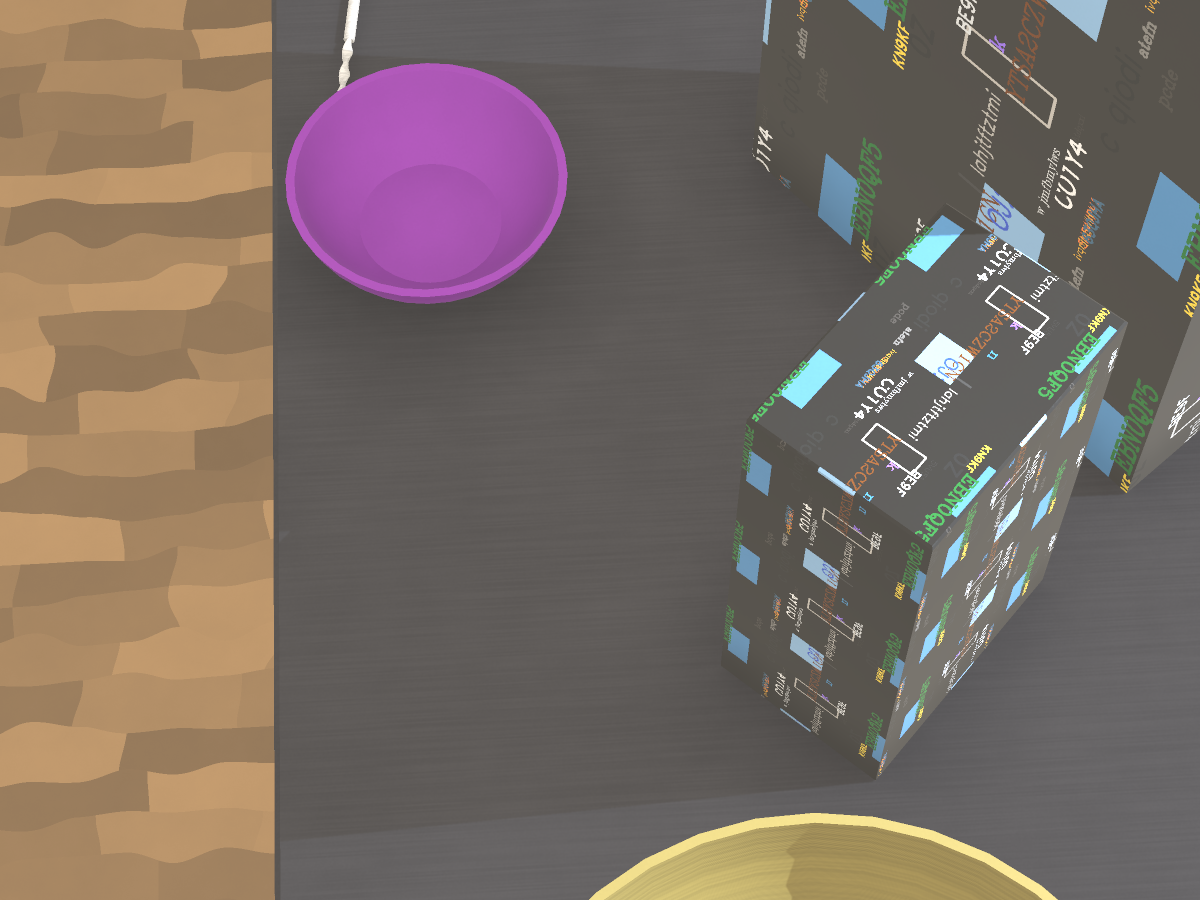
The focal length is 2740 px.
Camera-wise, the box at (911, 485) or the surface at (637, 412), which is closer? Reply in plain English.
The box at (911, 485).
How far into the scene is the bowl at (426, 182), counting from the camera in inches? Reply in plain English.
38.3 inches, roughly.
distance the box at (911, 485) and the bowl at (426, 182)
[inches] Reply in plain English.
My estimate is 11.7 inches.
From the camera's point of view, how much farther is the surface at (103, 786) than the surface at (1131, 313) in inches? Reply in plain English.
Roughly 32.2 inches.
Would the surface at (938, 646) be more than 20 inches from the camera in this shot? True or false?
True
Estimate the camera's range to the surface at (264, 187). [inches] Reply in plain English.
Looks like 73.7 inches.
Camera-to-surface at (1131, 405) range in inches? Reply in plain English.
That's 34.6 inches.
